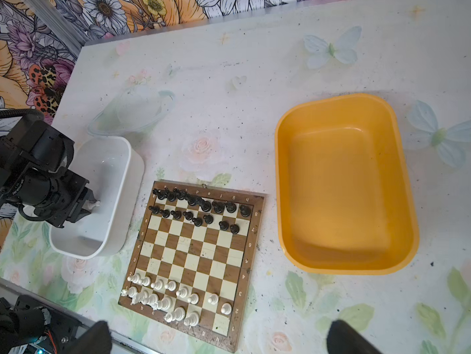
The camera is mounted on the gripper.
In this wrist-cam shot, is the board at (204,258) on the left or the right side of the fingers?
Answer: left
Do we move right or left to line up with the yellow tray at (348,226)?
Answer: right
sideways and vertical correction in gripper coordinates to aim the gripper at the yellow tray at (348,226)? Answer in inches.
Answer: 8.1 to the right / 3.8 down
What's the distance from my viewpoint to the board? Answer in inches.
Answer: 15.7
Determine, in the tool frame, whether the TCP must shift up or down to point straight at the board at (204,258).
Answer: down
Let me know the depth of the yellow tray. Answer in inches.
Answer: 13.7
